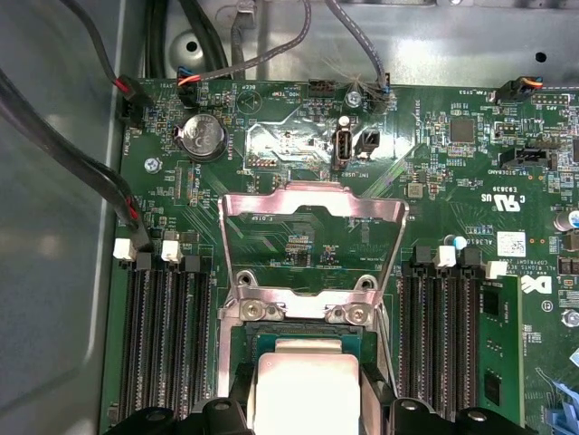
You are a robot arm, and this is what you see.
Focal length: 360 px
Operator: I need the depth offset of the spot at (134, 333) relative to the pale silver cpu located at (308, 385), please.
Robot: around 0.9 inches
Operator: I need the depth offset of the spot at (270, 181) relative to the spot at (7, 209), please.
Robot: around 2.4 inches
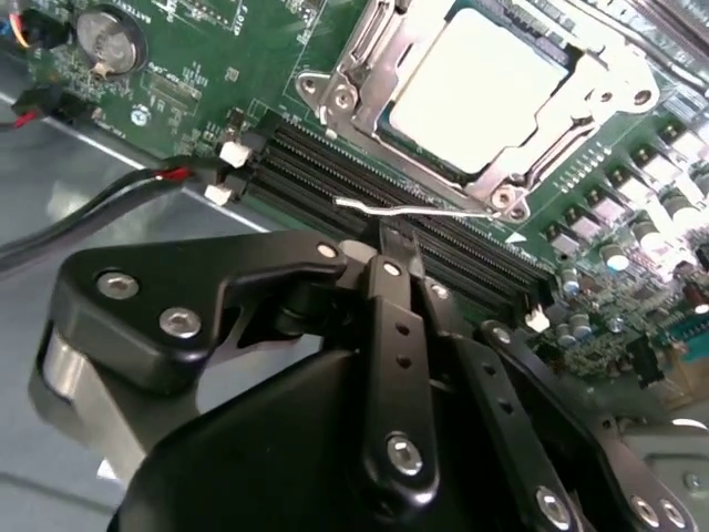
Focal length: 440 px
Operator: I need the depth offset of the thin silvery locking lever located at (360, 205) relative to the spot at (102, 328), please.
Robot: around 4.4 inches
Operator: I need the depth offset of the spot at (696, 257) relative to the cpu cover located at (604, 100), please.
Robot: around 1.6 inches
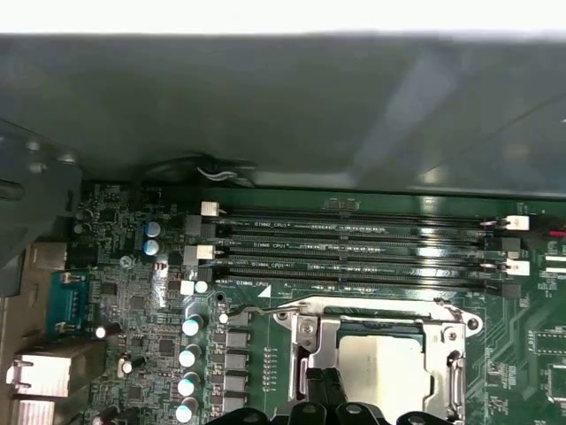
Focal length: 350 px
Operator: I need the depth offset of the silvery cpu cover located at (310, 338) relative to the spot at (404, 102), please.
Robot: around 3.6 inches
